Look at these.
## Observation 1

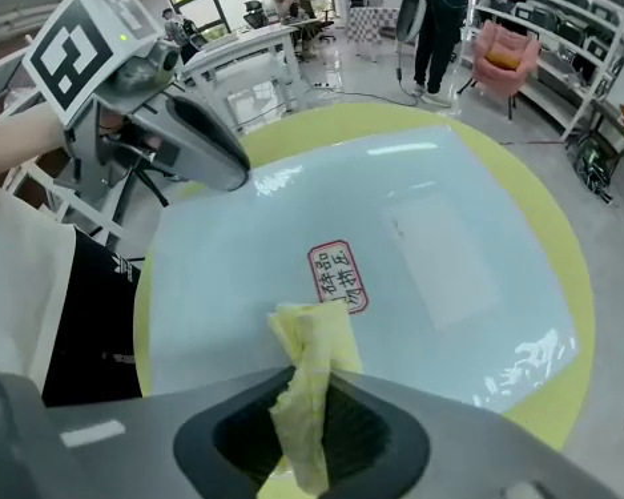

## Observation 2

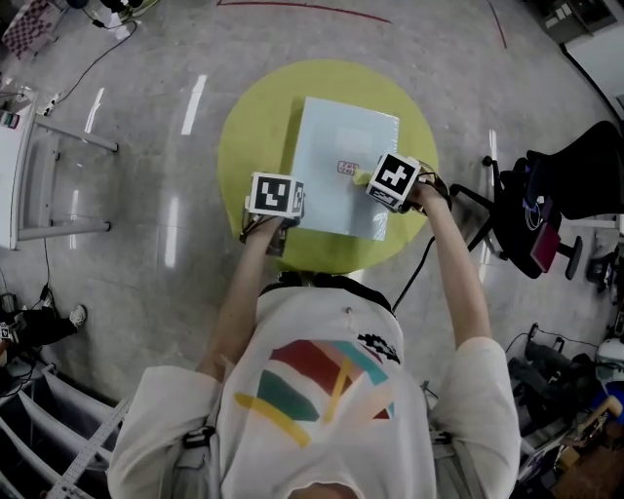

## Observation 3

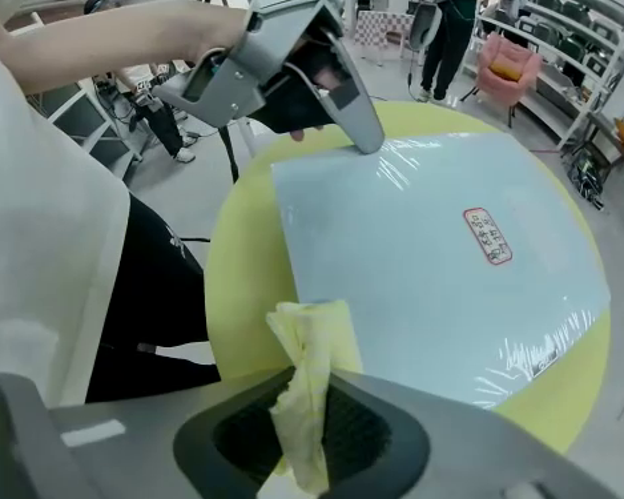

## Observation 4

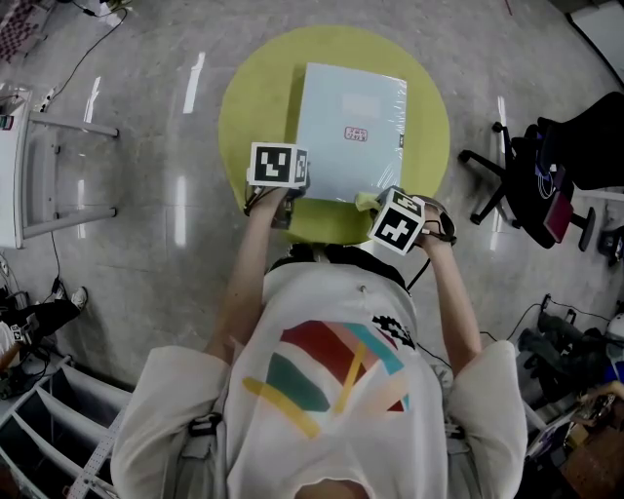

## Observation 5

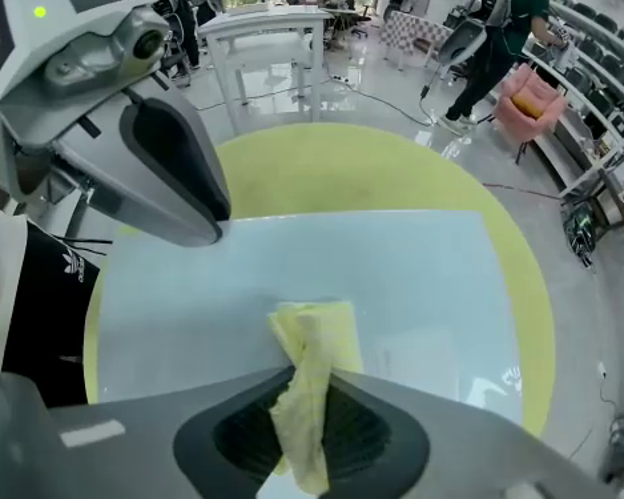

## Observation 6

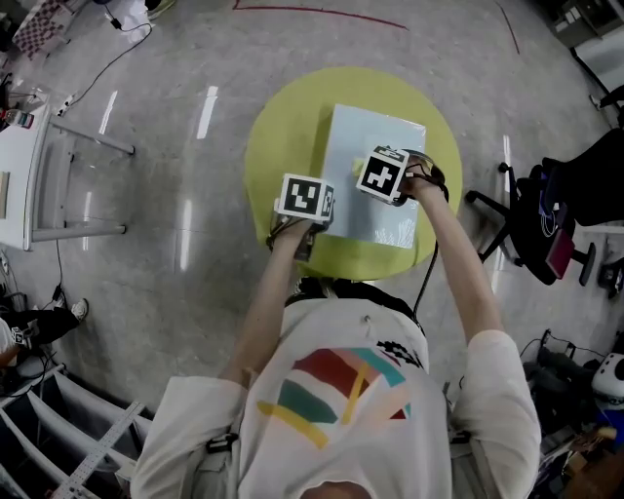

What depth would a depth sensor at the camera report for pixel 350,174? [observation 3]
16.4 centimetres from the camera.
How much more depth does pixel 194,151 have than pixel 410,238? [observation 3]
Pixel 194,151 sits 149.7 centimetres further back.
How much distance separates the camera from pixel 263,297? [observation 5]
About 11.6 centimetres.
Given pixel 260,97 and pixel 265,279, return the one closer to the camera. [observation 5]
Pixel 265,279 is closest.
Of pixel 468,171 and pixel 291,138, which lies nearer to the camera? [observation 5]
Pixel 291,138, it seems.
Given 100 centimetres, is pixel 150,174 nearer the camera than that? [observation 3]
No
